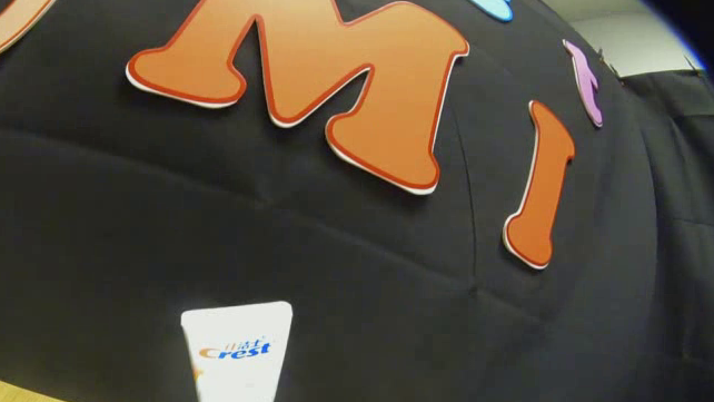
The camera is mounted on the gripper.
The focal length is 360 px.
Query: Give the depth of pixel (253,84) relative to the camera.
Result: Approximately 353 millimetres.
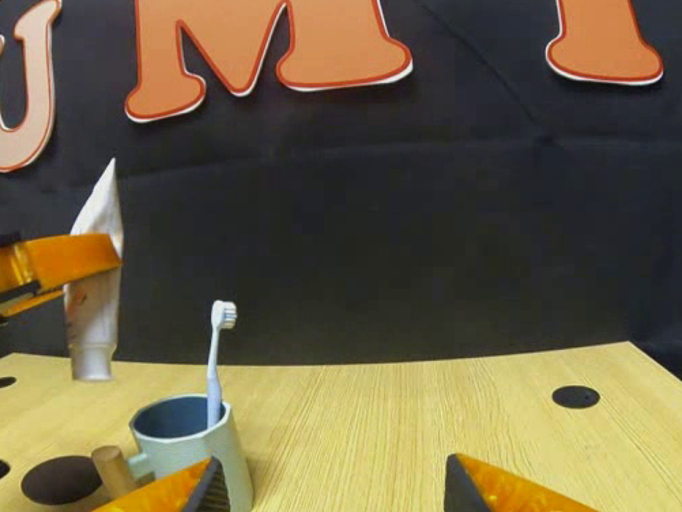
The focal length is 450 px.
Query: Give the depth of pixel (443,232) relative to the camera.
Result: Approximately 504 millimetres.
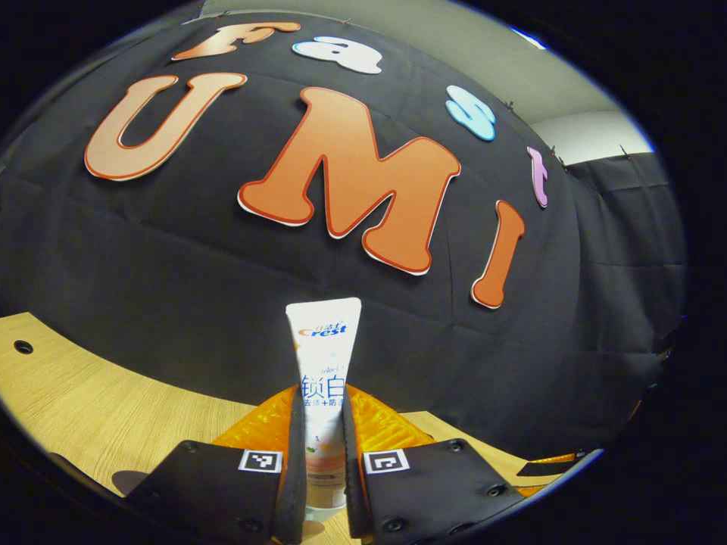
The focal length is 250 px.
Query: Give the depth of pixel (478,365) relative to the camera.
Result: Approximately 690 millimetres.
